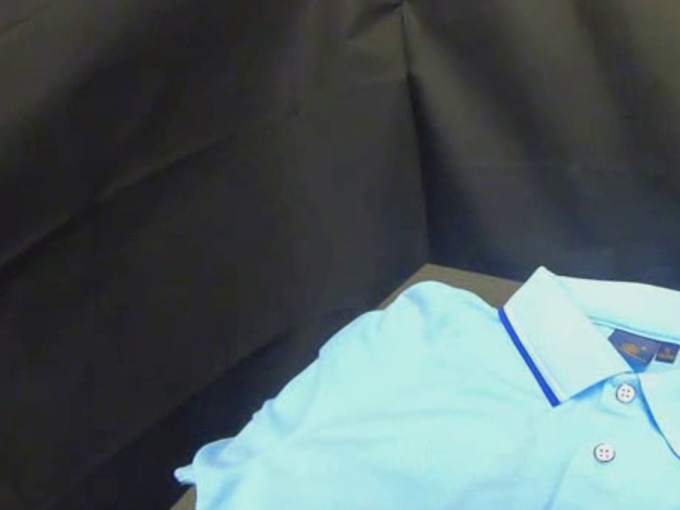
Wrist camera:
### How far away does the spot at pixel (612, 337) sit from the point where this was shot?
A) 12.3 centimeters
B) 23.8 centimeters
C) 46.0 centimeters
B

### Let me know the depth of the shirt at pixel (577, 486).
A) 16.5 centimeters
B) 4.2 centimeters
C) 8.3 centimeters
A

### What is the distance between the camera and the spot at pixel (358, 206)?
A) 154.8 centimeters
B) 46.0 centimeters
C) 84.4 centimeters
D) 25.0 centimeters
C

